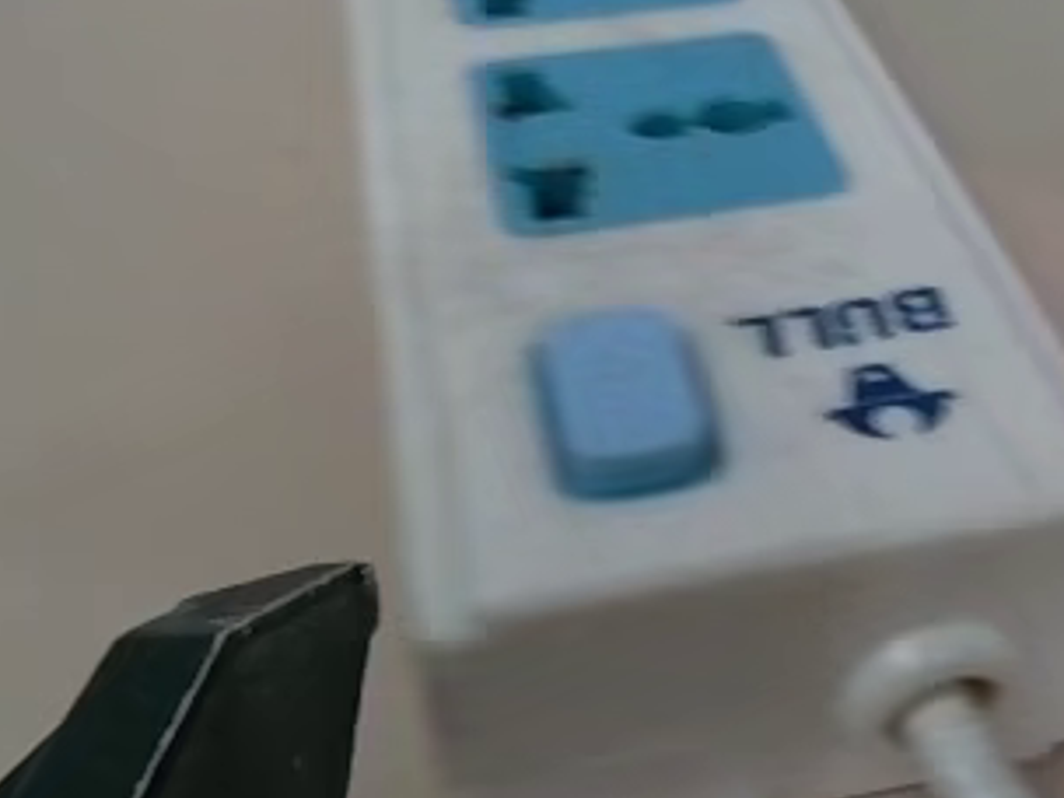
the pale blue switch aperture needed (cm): 1.4
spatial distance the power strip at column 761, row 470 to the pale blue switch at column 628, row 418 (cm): 1.2
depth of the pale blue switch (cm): 11.1
